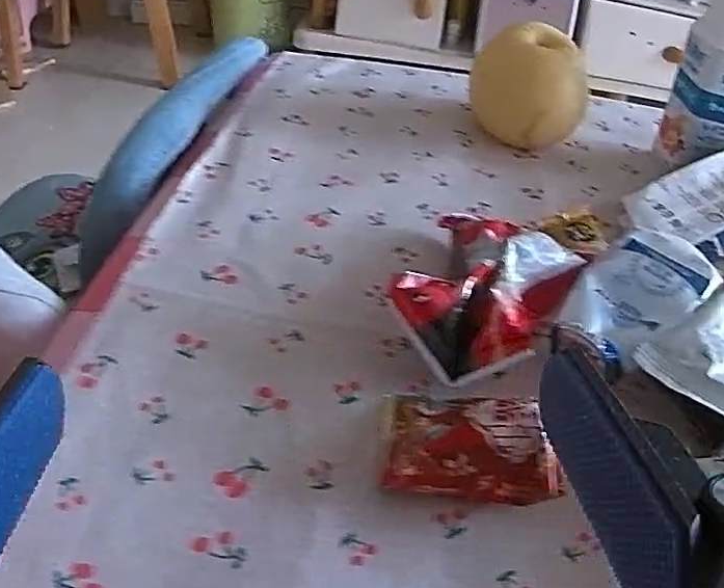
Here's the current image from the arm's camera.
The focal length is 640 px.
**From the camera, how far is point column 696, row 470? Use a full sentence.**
The image puts point column 696, row 470 at a depth of 8.2 cm.

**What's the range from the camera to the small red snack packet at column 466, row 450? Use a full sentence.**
The camera is separated from the small red snack packet at column 466, row 450 by 20.5 cm.

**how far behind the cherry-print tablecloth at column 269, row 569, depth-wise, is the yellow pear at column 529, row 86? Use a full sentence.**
The difference in camera distance, the yellow pear at column 529, row 86 minus the cherry-print tablecloth at column 269, row 569, is 17.1 cm.

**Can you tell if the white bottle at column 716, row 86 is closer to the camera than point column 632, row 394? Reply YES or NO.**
NO.

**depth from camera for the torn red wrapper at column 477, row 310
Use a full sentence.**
From the viewpoint of this photo, the torn red wrapper at column 477, row 310 is 24.1 cm away.

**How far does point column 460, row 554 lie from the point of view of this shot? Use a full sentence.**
From the lens, point column 460, row 554 is about 20.1 cm away.

